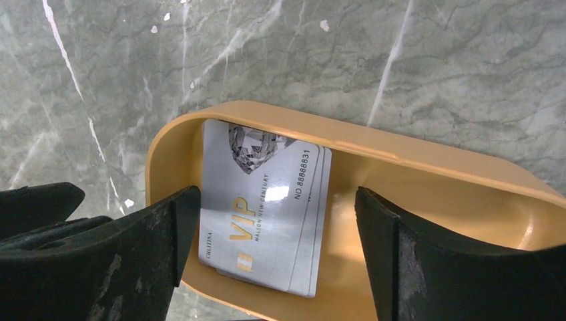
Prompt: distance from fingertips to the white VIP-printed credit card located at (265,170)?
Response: 22 mm

